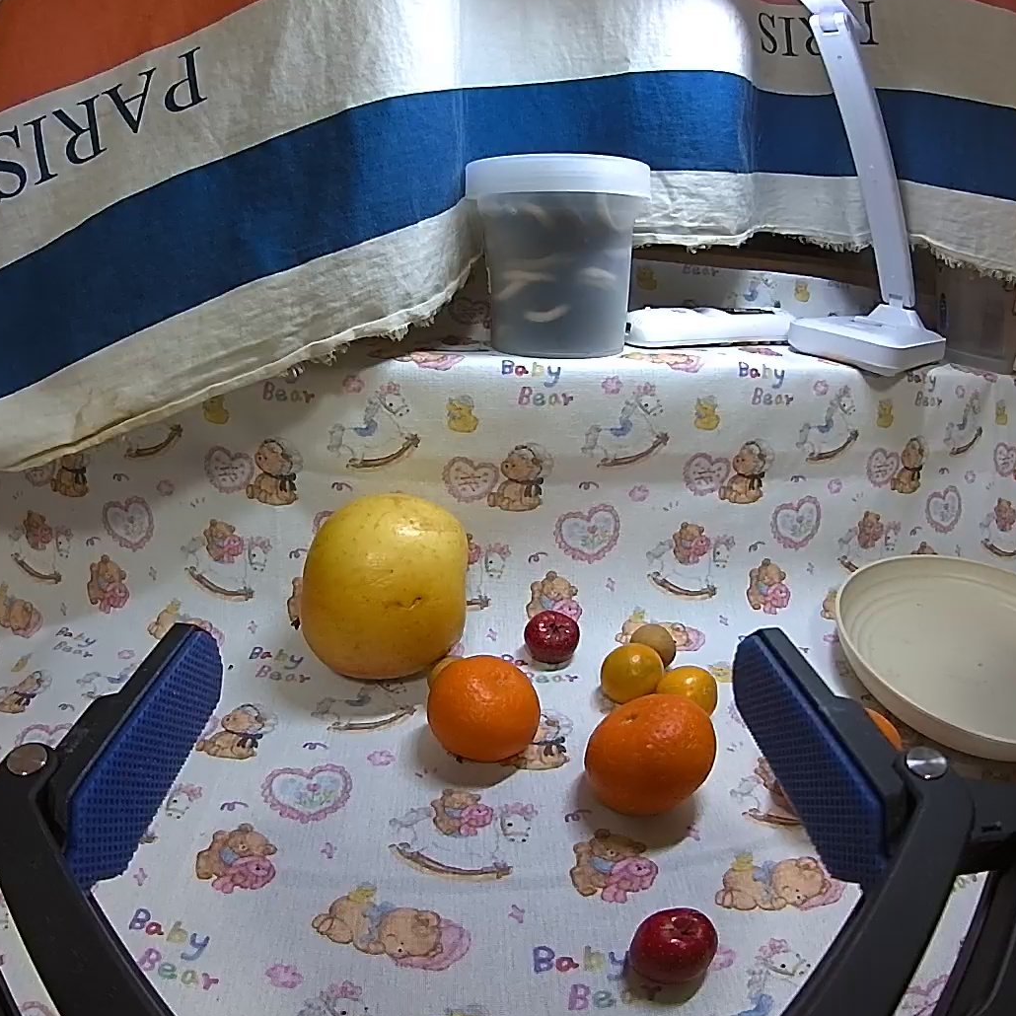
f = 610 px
Operator: Let's figure out how wide the large yellow fruit is. (Unit: meters) Reply in plain English.
Robot: The large yellow fruit: about 0.071 meters.
Operator: Estimate how far the small red apple at (676,941) lies from the large yellow fruit at (386,562) in the physical scene. (Unit: meters) Reply in plain English.
Robot: Close to 0.180 meters.
